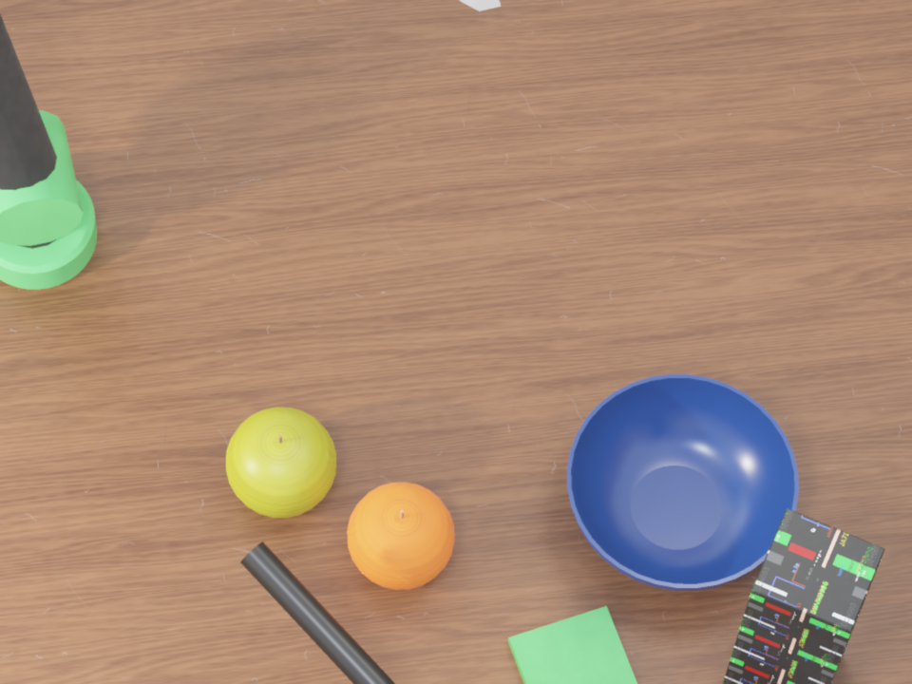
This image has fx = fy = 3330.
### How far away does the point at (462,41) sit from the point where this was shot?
8.7 feet.

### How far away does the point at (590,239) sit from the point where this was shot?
8.5 feet.

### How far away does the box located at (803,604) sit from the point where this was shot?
7.3 feet.

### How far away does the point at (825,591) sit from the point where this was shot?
7.3 feet.

